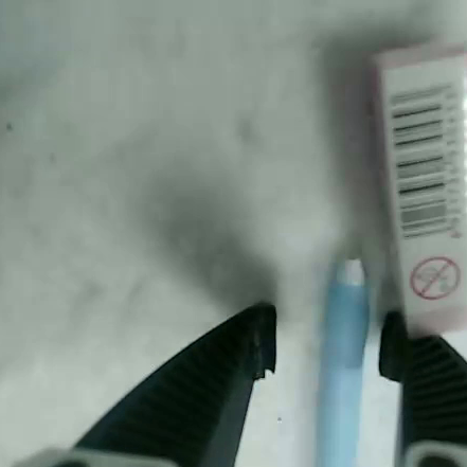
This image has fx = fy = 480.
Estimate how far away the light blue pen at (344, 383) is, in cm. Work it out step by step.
Actual size ≈ 1.4 cm
Opposite edges: (319, 381), (361, 385)
Size in the image = √((361 − 319)² + (385 − 381)²) = 42 px
Depth = focal length × actual size / size in the image = 480 × 1.4 / 42 = 16.0 cm
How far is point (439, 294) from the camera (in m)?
0.129
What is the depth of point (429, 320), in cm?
13.2
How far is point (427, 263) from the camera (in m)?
0.125
